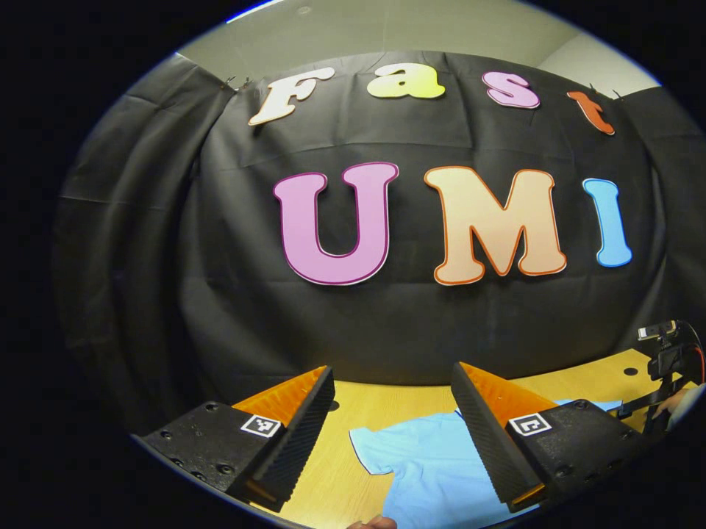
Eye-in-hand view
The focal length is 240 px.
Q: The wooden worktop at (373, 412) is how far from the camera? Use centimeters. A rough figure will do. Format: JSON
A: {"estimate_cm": 42}
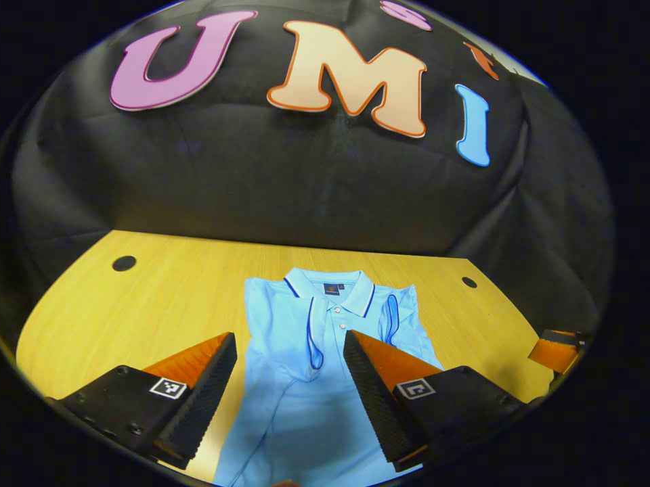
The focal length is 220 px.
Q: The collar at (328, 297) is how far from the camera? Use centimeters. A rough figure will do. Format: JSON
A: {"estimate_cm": 34}
